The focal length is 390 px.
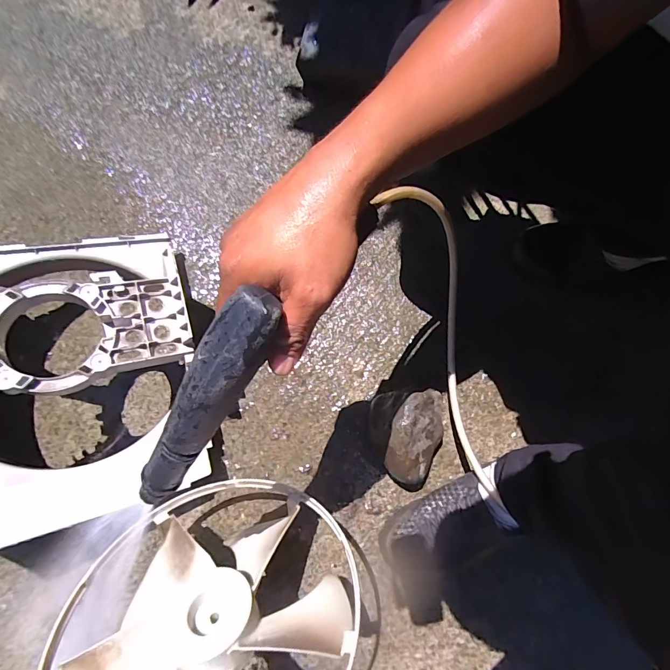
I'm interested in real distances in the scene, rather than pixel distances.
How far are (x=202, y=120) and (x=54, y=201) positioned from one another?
0.31 meters

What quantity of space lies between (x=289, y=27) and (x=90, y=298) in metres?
0.73

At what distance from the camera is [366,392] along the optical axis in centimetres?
63.7

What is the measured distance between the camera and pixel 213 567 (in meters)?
0.44

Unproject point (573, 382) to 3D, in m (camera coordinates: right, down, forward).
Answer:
(0.397, 0.079, 0.651)

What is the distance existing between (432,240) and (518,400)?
12.46 inches

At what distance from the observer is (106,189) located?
717mm

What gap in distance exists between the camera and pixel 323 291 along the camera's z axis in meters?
0.25

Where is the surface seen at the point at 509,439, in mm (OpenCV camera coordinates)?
(278, 167, 623)

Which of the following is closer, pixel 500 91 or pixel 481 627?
pixel 500 91

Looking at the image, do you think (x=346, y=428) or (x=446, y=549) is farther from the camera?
(x=346, y=428)

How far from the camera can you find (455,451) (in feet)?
2.03

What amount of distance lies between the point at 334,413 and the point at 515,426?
29.1 centimetres

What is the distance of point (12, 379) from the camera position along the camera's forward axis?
0.43m

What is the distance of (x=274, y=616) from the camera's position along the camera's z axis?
43.5cm

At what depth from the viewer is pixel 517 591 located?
58.1 centimetres

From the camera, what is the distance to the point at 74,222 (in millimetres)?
707

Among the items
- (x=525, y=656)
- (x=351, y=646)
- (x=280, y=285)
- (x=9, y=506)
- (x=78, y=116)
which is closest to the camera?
(x=280, y=285)

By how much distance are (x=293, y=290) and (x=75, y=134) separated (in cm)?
77.1

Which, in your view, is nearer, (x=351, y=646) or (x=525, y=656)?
(x=351, y=646)

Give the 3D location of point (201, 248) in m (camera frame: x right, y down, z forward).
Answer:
(-0.235, -0.154, 0.690)

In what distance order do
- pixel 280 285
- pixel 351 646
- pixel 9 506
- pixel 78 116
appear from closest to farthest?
pixel 280 285
pixel 351 646
pixel 9 506
pixel 78 116

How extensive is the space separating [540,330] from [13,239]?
0.94 m
